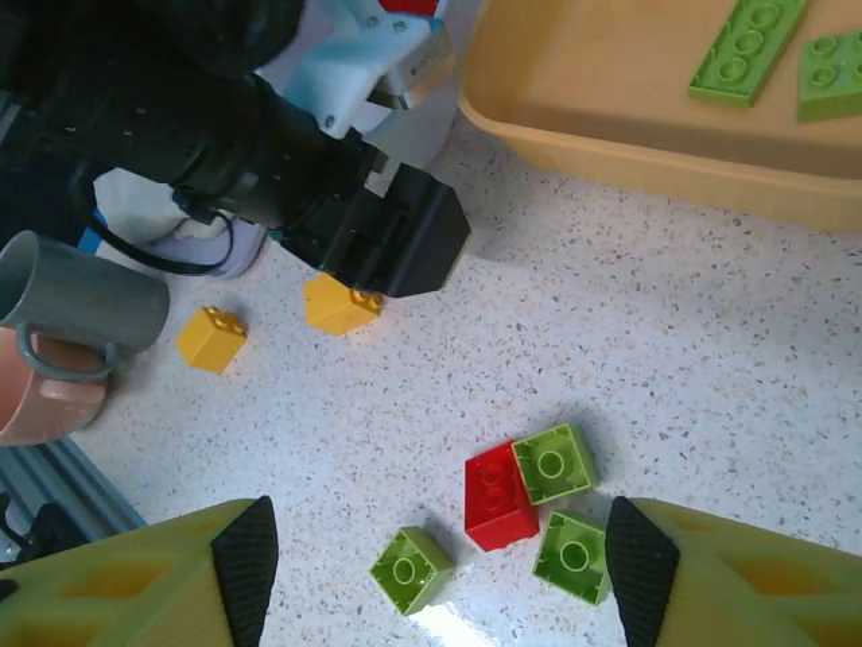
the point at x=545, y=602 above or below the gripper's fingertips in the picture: Below.
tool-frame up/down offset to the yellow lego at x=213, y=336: 0.110 m down.
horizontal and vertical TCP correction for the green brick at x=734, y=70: 0.153 m to the right / 0.073 m up.
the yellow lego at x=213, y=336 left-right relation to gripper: Left.
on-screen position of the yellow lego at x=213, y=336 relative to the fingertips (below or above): Above.
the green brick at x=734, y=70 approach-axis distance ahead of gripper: 0.233 m.
